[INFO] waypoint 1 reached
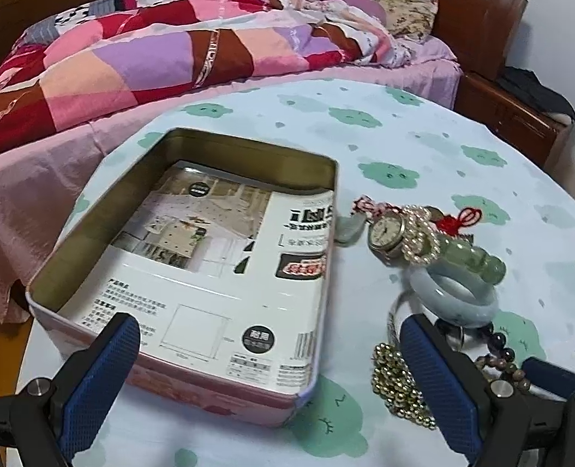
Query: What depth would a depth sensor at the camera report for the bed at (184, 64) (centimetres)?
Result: 74.9
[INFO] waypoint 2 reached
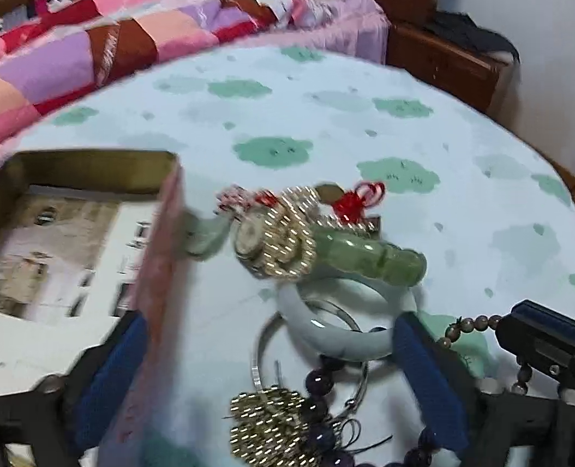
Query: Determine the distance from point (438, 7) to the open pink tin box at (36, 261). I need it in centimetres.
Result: 185.4
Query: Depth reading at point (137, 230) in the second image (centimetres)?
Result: 20.8
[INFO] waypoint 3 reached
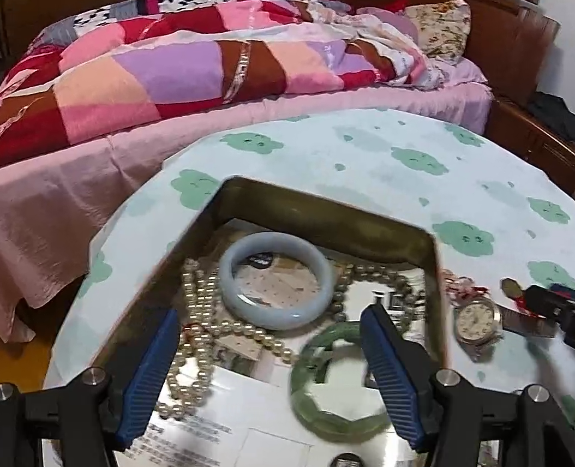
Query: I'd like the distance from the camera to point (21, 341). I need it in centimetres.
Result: 66.9
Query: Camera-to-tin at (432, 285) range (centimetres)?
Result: 19.1
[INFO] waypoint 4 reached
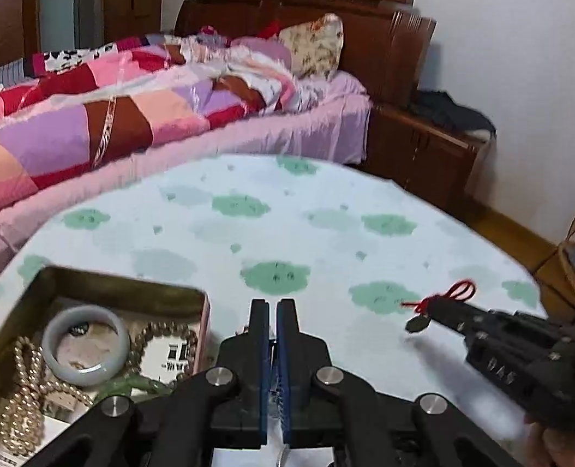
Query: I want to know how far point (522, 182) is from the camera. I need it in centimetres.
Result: 140.5
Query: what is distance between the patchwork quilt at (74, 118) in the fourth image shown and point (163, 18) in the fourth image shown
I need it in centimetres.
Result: 293.5
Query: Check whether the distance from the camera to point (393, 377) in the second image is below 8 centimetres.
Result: no
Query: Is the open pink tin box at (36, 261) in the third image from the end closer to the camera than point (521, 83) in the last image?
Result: yes
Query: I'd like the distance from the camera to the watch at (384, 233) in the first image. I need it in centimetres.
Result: 25.9
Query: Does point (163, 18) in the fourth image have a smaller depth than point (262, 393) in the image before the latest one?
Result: no
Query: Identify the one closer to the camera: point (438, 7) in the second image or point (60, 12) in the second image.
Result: point (60, 12) in the second image
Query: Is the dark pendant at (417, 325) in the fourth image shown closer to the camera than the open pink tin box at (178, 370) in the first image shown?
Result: no
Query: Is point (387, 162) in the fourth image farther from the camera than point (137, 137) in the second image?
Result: yes
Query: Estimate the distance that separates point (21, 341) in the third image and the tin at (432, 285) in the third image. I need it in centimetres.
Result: 98.3
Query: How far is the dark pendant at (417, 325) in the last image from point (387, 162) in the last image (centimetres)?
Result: 136.8
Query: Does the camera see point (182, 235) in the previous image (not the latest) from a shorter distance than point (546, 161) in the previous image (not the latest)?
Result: yes
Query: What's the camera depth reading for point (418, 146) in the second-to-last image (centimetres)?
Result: 38.3
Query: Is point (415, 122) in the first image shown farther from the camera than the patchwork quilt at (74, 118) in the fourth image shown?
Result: no
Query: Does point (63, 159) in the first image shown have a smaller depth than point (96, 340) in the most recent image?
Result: no
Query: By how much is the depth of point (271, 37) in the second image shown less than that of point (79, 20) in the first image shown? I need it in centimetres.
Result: 21.3
